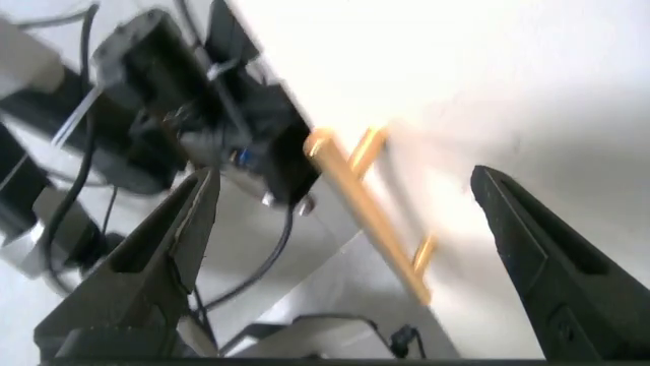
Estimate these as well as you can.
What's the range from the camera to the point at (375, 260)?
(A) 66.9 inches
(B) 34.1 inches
B
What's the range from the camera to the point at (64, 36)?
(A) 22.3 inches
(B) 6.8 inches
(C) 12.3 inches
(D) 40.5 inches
A
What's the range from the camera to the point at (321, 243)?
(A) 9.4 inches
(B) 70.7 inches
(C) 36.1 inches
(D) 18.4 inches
C
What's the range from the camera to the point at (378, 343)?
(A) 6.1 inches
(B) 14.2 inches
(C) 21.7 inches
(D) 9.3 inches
C
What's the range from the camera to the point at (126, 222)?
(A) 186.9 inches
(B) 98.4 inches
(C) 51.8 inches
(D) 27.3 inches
D
